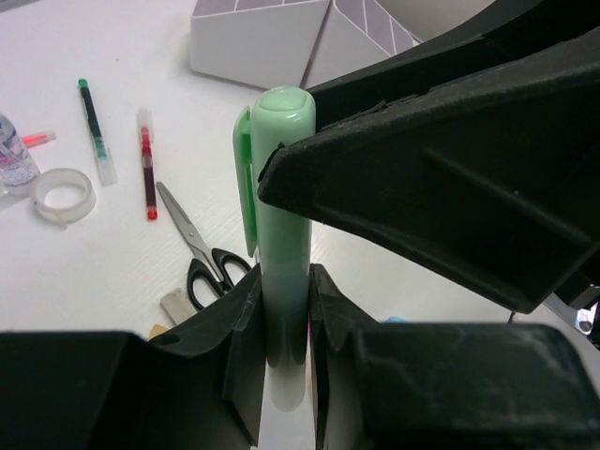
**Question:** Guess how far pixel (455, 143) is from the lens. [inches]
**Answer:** About 3 inches

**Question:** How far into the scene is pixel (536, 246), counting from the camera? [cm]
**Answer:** About 9 centimetres

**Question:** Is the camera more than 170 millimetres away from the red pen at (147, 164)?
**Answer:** Yes

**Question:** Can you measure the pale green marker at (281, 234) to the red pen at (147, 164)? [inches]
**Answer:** About 13 inches

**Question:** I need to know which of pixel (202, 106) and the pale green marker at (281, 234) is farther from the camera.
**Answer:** Pixel (202, 106)

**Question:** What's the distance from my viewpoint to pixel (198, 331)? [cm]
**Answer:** About 8 centimetres

